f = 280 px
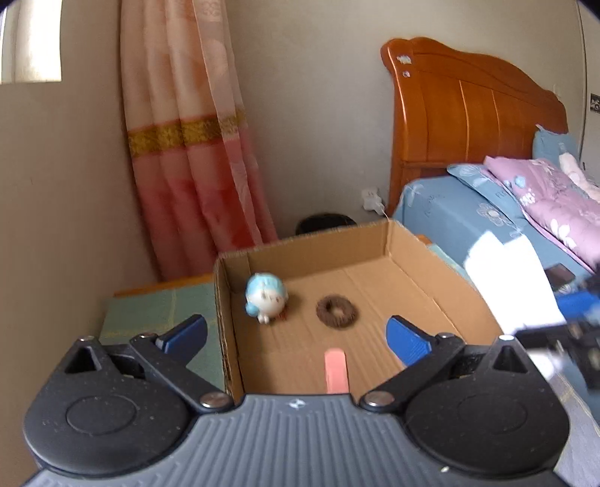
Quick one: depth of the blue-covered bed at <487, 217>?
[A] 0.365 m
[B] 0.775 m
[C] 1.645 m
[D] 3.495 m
B
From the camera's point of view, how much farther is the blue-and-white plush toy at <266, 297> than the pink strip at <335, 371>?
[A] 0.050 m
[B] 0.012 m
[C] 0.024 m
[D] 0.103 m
A
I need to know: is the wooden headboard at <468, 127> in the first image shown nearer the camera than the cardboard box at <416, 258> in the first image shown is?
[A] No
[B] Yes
A
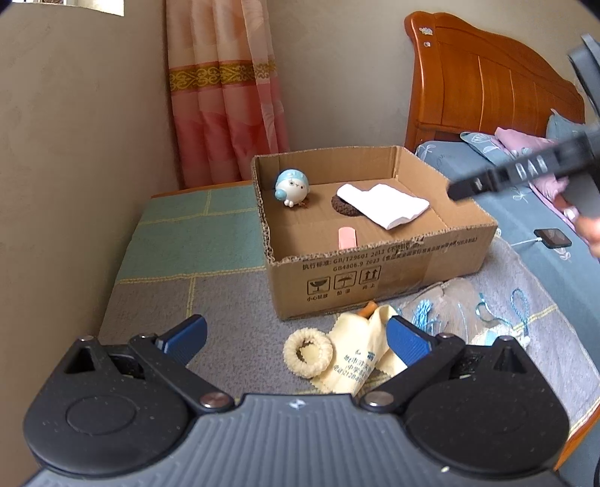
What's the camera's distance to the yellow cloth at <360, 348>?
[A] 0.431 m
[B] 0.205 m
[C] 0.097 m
B
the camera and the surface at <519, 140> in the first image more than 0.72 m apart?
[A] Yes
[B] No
A
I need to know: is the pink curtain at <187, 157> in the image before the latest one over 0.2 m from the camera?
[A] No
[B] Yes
B
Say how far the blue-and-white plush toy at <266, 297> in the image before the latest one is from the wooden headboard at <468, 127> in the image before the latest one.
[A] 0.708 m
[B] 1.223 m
B
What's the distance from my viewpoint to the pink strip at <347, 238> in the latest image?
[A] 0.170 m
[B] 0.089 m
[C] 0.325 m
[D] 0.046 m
C
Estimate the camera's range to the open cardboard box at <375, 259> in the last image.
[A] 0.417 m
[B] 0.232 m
B
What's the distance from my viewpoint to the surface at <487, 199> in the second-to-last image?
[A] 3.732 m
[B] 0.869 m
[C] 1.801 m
B
